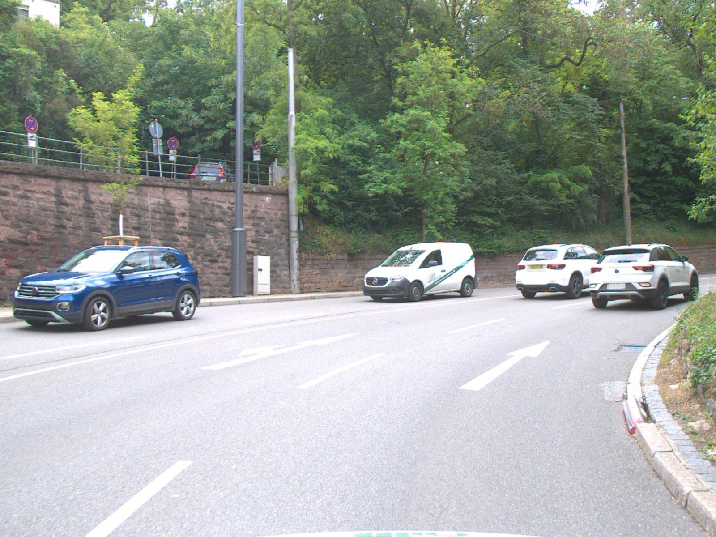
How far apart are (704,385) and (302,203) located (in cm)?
2224

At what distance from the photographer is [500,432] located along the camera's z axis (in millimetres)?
6559

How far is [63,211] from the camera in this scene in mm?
21395

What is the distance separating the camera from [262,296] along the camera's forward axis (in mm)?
24812

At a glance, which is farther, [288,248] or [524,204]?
[524,204]

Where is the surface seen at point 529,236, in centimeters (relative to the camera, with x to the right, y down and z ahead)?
(899, -163, 3771)

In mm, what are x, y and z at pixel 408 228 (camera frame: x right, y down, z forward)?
(2370, -1819, 33863)

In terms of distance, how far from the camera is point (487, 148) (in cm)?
3680

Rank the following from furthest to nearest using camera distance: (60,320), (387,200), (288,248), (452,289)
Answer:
(387,200) → (288,248) → (452,289) → (60,320)

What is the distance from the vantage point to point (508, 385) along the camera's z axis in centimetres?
879

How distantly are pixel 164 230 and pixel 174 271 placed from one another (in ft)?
29.7

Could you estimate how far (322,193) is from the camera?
1219 inches

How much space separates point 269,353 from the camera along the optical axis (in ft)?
37.0

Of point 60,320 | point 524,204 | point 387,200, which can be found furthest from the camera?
point 524,204

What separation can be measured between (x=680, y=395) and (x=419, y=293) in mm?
15356

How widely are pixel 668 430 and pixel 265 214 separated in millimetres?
23004

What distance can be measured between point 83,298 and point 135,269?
1361mm

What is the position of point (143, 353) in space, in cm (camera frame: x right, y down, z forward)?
(-325, 124, 1105)

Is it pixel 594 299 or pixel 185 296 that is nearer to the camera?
pixel 185 296

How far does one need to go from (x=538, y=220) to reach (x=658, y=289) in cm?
2146

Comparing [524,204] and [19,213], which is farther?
[524,204]

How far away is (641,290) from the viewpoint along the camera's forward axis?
54.6 ft

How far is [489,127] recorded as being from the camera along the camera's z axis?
4275 centimetres
